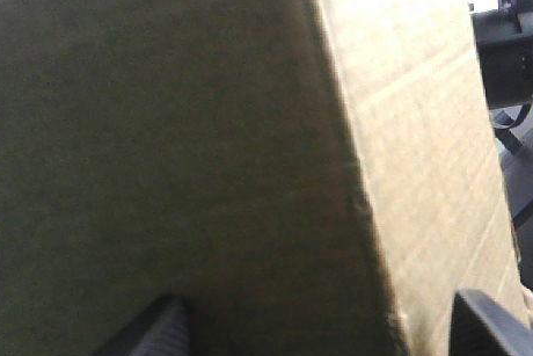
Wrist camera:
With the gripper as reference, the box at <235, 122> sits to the left.
